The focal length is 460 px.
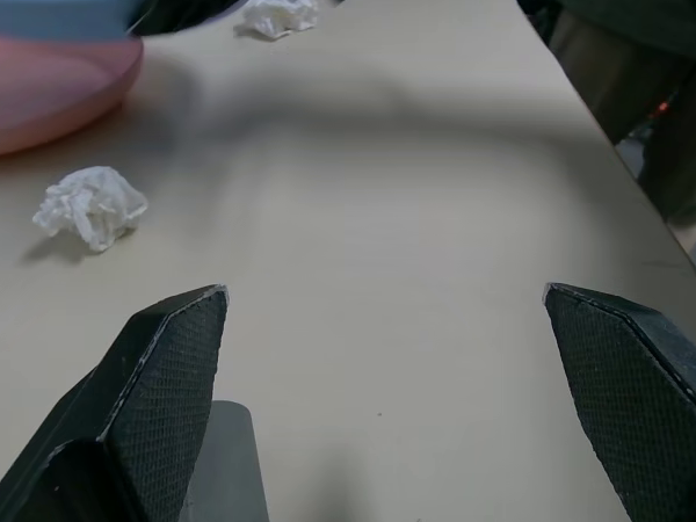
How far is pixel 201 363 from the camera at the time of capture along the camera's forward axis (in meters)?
0.09

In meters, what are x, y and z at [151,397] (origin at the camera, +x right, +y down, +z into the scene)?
(-0.028, 0.020, 0.065)

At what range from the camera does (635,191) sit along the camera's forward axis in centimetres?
25.9

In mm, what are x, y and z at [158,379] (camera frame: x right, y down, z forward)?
(-28, 18, 67)

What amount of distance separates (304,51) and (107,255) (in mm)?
245

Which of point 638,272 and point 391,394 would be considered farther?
point 638,272

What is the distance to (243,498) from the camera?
14.1 cm

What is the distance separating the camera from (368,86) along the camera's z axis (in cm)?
33.1

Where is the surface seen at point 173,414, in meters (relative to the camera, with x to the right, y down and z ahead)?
(-0.027, 0.024, 0.072)

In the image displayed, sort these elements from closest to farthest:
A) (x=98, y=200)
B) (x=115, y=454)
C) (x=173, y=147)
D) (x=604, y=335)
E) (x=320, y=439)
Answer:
(x=115, y=454)
(x=604, y=335)
(x=320, y=439)
(x=98, y=200)
(x=173, y=147)

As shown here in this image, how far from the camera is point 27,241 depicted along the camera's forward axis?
22.1 centimetres

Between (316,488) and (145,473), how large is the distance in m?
0.10

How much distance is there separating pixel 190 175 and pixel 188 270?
7.2 cm

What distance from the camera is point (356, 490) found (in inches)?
5.74

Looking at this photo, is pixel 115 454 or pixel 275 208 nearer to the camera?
pixel 115 454

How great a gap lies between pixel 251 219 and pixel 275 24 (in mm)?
245

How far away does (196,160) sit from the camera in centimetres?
26.6

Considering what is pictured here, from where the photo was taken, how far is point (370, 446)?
6.13 inches

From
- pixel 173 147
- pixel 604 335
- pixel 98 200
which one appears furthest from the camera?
pixel 173 147

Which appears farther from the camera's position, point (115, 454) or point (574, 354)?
point (574, 354)

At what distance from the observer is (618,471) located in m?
0.07

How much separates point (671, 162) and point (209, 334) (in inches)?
39.21

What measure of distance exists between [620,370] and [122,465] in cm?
7.6
